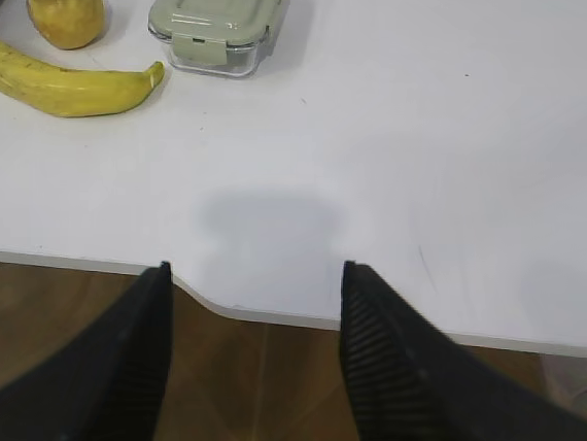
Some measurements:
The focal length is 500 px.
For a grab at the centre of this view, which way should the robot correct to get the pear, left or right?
left
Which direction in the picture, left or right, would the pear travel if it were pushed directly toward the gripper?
right
